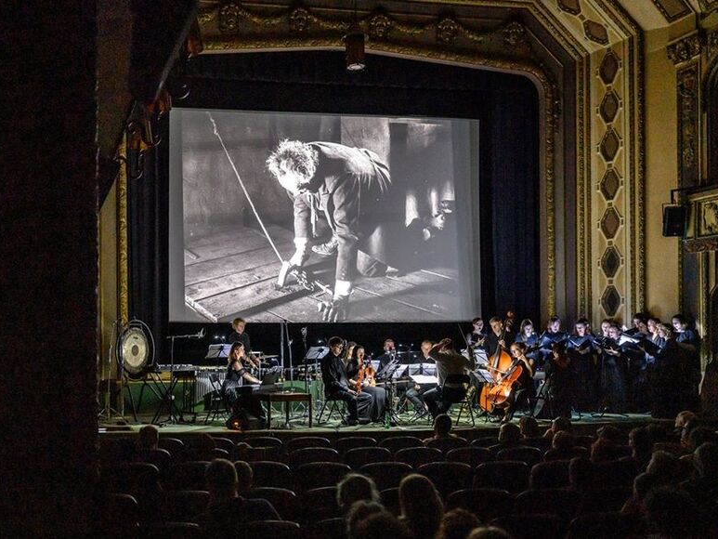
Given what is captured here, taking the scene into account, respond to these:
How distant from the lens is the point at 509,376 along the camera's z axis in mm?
12154

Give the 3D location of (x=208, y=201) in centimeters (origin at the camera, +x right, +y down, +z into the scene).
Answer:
(-258, -117, 1548)

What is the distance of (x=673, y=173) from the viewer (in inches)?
532

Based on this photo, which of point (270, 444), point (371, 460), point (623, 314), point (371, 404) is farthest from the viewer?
point (623, 314)

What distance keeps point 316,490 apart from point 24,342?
3675 mm

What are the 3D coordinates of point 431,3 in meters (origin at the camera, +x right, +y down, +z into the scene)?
(1.23, -4.50, 15.29)

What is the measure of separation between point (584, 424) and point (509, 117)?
21.6 ft

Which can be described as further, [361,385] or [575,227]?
[575,227]

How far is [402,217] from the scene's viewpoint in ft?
52.7

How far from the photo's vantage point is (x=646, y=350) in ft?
42.0

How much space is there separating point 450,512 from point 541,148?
547 inches

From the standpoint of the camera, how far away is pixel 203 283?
15.4m

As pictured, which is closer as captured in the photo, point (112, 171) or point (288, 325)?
point (112, 171)

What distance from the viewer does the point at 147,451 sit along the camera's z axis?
6.38 metres

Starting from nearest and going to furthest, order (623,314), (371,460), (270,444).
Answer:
(371,460) → (270,444) → (623,314)

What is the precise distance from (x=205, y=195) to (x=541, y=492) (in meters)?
11.7

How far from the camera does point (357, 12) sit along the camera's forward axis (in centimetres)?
1512

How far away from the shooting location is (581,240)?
15.5m

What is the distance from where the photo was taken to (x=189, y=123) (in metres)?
15.5

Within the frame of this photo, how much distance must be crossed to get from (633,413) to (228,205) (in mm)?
7399

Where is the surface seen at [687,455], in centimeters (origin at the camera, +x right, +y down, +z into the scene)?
(210, 119, 577)

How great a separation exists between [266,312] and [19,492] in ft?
45.7

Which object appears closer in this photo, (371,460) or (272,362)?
(371,460)
